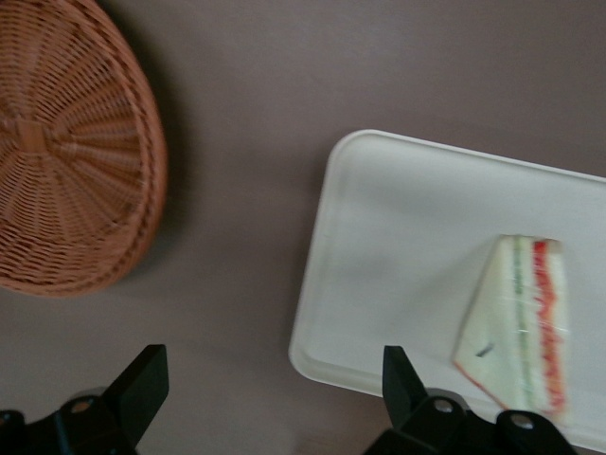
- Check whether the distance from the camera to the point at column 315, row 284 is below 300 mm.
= no
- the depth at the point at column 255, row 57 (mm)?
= 303
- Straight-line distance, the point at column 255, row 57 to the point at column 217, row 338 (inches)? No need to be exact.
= 11
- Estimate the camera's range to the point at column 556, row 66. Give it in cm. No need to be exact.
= 28
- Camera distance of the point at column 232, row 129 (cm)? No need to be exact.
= 33
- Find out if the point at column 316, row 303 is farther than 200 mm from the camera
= yes
